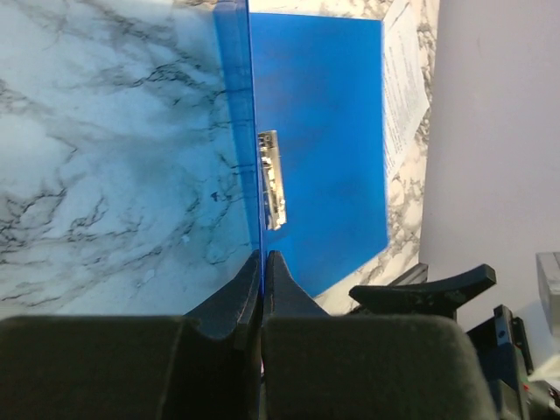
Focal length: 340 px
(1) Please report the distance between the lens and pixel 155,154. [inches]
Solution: 10 in.
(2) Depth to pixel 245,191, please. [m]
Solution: Estimated at 0.33 m.
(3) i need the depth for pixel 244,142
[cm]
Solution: It's 32 cm away.
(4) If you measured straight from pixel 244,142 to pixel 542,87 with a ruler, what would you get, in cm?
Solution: They're about 62 cm apart.
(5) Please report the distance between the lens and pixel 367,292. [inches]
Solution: 13 in from the camera.
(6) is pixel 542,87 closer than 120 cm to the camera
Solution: yes
